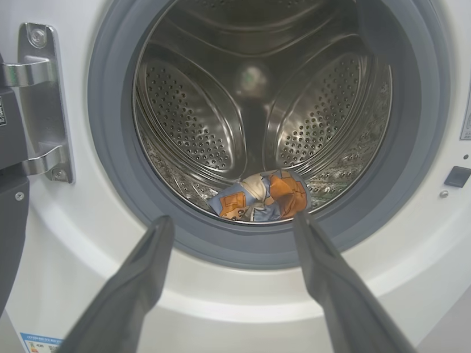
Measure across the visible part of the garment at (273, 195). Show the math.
Real size ≈ 14.8 cm
Edges: (211, 207), (308, 189)
Size in the image = sqrt((308 - 211)^2 + (207 - 189)^2) = 99 px
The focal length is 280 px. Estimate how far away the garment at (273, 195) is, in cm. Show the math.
Depth = focal length * real size / size in the image = 280 * 14.8 / 99 = 41.9 cm
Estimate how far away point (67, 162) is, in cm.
26.4
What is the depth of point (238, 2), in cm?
49.0
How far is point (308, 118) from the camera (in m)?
0.607
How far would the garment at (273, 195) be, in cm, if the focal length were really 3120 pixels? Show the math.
Depth = focal length * real size / size in the image = 3120 * 14.8 / 99 = 466.4 cm
